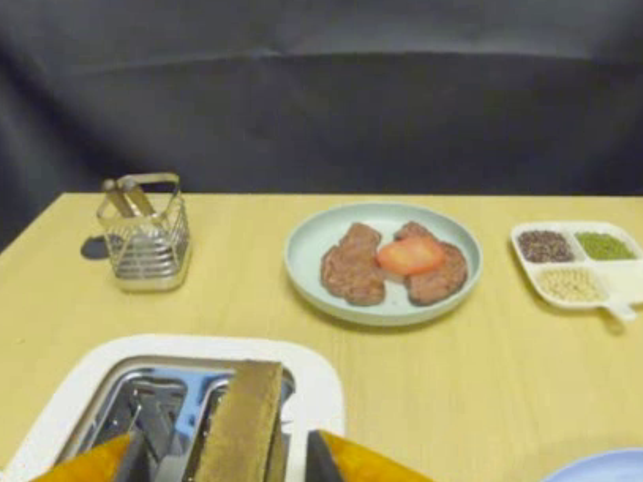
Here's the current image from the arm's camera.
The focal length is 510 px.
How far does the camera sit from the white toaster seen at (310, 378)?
0.195m.
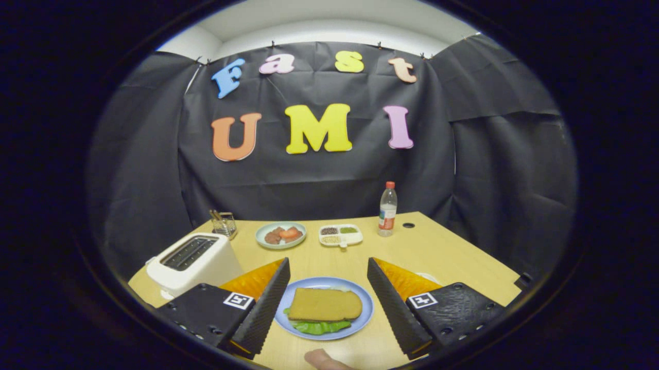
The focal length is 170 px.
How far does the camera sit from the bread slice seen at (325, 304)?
0.252m.
